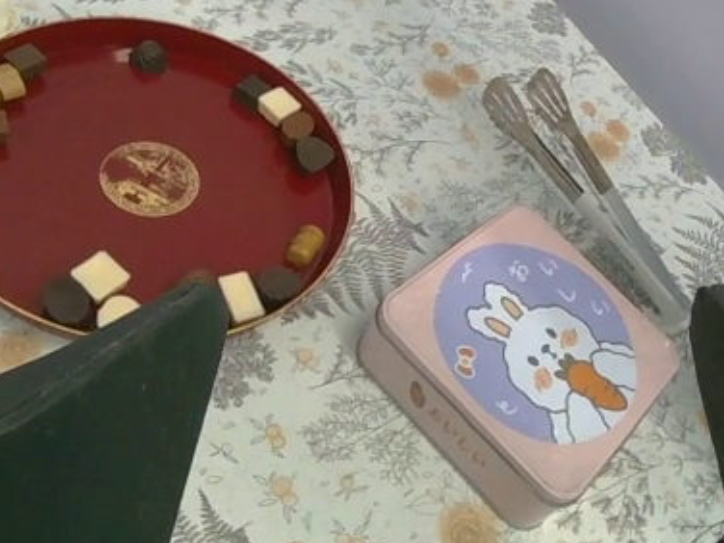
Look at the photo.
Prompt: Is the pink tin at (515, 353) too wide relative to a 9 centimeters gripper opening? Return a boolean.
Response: True

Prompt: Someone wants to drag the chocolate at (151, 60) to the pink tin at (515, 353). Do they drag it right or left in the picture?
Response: Right

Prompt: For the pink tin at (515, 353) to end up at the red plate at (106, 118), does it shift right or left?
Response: Left

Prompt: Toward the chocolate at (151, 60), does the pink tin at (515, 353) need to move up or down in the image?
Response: Up

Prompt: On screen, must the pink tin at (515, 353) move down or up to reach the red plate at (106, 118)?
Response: Up

